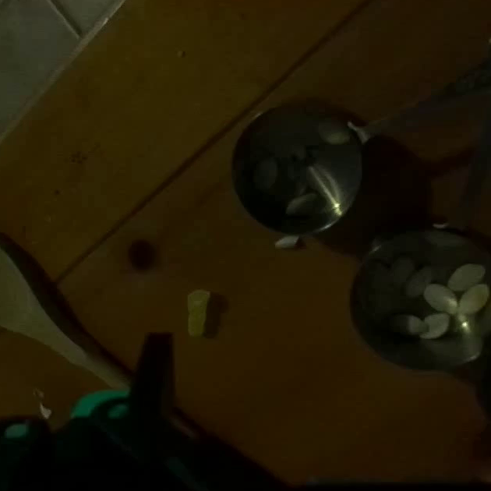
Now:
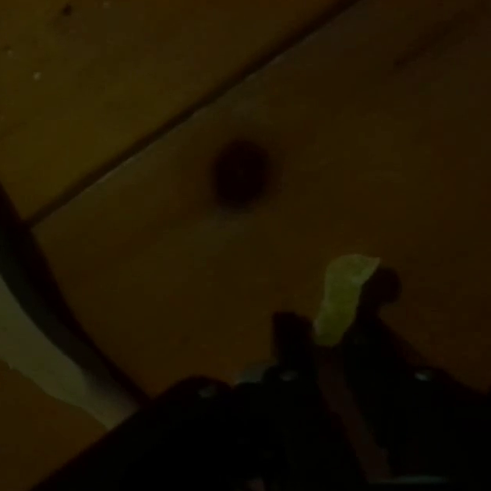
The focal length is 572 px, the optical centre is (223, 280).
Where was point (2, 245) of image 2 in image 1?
[45, 294]
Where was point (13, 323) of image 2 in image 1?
[52, 330]
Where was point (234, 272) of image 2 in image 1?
[148, 300]
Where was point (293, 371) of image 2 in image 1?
on the gripper
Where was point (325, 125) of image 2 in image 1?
[174, 231]
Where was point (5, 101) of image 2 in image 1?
[38, 230]
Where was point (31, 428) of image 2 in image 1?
[71, 380]
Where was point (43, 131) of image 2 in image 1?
[55, 242]
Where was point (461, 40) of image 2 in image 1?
[224, 190]
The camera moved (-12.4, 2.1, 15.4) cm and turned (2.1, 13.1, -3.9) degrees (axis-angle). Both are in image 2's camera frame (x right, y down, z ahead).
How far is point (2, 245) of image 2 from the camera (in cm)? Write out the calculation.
In image 1: (45, 294)
Lens distortion: small
Corrected for the turn = (45, 294) rotated by (-2.1, -13.1, 3.9) degrees = (-114, 299)
Shift in x = -114 − 2 = -116 px
Pixels from centre = -114 − 223 = -337 px
Depth = (focal length × move right − pixels from centre × move ahead) ÷ shift = (572 × (-12.4) − (-337) × 15.4) ÷ (-116) = (-7092.8 − (-5189.8)) ÷ (-116) = -1903 ÷ (-116) = 16.4 cm
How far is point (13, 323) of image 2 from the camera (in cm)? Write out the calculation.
In image 1: (52, 330)
Lens distortion: small
Corrected for the turn = (52, 330) rotated by (-2.1, -13.1, 3.9) degrees = (-109, 340)
Shift in x = -109 − 13 = -122 px
Pixels from centre = -109 − 223 = -332 px
Depth = (focal length × move right − pixels from centre × move ahead) ÷ shift = (572 × (-12.4) − (-332) × 15.4) ÷ (-122) = (-7092.8 − (-5112.8)) ÷ (-122) = -1980 ÷ (-122) = 16.2 cm
